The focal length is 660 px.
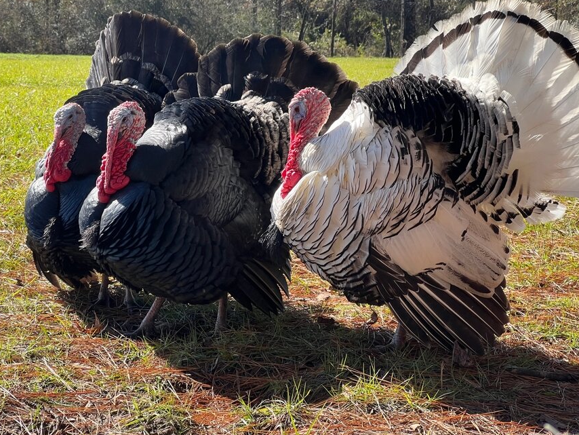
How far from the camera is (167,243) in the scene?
352 centimetres

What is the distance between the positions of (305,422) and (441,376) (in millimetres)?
821

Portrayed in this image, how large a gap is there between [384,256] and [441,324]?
458 millimetres

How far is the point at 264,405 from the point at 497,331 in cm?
127

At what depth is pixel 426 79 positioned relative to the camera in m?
3.49

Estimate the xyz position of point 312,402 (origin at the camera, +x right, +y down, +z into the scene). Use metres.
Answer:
(0.11, 0.89, 3.17)

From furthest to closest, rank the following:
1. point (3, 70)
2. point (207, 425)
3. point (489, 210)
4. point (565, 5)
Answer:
point (565, 5)
point (3, 70)
point (489, 210)
point (207, 425)

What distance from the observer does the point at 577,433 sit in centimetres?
291

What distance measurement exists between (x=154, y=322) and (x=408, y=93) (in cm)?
204

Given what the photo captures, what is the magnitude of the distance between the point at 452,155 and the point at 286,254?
1.22 meters

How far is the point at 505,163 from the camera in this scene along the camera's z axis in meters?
3.34

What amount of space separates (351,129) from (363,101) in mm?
175

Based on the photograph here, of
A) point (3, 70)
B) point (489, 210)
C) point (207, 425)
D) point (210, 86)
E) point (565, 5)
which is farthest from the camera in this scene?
point (565, 5)

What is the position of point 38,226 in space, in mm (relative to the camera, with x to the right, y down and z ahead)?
(-1481, 52, 3919)

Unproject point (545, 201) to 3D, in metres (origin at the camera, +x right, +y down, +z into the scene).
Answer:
(1.44, -0.09, 3.66)

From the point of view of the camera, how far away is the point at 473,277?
3413 millimetres

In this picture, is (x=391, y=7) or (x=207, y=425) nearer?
(x=207, y=425)

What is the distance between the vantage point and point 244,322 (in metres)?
4.11

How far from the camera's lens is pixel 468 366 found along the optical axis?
3520 millimetres

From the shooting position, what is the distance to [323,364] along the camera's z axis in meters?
3.58

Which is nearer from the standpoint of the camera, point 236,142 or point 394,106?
point 394,106

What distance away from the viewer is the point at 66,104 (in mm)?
4151

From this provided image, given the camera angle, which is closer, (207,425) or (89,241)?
(207,425)
